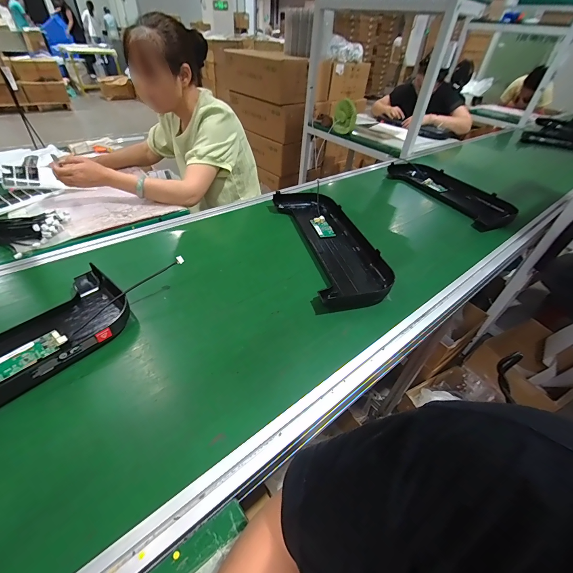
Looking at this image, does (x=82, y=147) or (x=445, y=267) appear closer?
(x=445, y=267)

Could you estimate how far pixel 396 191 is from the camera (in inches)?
49.33

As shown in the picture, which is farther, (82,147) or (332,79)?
(332,79)

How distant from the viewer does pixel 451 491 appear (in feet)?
0.495

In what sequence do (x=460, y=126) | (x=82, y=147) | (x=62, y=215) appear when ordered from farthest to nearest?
1. (x=460, y=126)
2. (x=82, y=147)
3. (x=62, y=215)

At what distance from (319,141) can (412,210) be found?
3.378ft

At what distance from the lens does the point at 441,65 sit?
1.208 meters

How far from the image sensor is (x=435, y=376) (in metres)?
1.254

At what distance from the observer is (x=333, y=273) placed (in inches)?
27.59

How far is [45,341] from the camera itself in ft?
1.633

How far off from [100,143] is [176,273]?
3.100 ft

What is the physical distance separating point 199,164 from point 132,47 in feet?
1.043

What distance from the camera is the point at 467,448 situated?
0.158 meters

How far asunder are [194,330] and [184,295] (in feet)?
0.350

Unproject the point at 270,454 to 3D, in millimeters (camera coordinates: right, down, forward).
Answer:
(-23, 236, 404)

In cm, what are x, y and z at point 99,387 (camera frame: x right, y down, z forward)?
(-29.9, 16.2, 46.0)

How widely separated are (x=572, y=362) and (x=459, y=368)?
427mm

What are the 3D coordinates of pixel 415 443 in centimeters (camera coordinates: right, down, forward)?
(8.0, 9.8, 17.9)

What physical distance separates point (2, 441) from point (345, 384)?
1.648 ft

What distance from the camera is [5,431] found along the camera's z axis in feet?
1.319

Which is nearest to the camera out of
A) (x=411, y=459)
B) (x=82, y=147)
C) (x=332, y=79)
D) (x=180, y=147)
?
(x=411, y=459)

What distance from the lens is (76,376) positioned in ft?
1.542

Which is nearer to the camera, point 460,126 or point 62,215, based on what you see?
point 62,215
